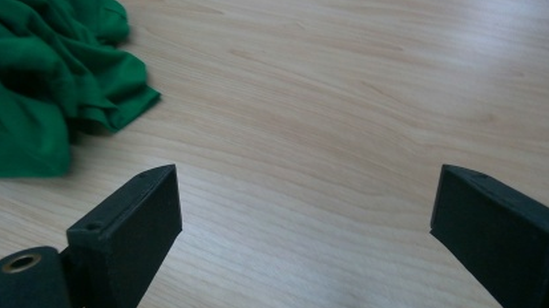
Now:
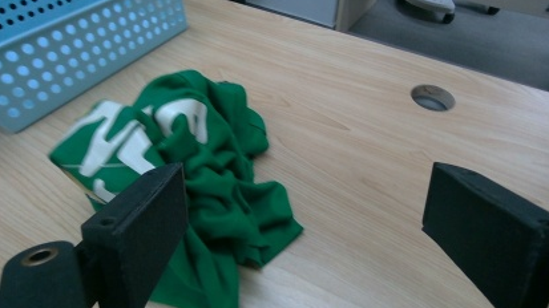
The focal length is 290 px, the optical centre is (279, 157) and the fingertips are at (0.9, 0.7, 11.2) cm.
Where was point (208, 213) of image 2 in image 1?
out of view
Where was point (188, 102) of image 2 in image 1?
out of view
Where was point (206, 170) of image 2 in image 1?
out of view
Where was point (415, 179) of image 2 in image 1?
[285, 45]
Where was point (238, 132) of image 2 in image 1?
[83, 10]
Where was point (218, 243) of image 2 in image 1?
[30, 89]
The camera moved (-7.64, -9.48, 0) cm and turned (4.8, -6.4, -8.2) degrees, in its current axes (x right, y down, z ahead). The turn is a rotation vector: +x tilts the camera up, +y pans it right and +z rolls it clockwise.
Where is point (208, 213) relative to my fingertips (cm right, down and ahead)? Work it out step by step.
In image 1: out of view, so can't triangulate
Depth by eye ≈ 15.8 cm
Right of the camera = (x - centre x) × depth / focal length = (208 - 279) × 15.8 / 290 = -3.9 cm
Down from the camera = (y - centre y) × depth / focal length = (213 - 157) × 15.8 / 290 = 3.1 cm
From the fingertips = (right, down, depth) - fingertips = (-3.9, 3.1, 15.8) - (0.9, 0.7, 11.2) = (-4.8, 2.4, 4.6) cm
Would closing now pinch that exact spot? no
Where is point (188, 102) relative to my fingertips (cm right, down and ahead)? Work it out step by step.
In image 1: out of view, so can't triangulate
Depth by eye ≈ 16.1 cm
Right of the camera = (x - centre x) × depth / focal length = (188 - 279) × 16.1 / 290 = -5.1 cm
Down from the camera = (y - centre y) × depth / focal length = (102 - 157) × 16.1 / 290 = -3.1 cm
From the fingertips = (right, down, depth) - fingertips = (-5.1, -3.1, 16.1) - (0.9, 0.7, 11.2) = (-6.0, -3.8, 4.9) cm
Would closing now pinch that exact spot? no
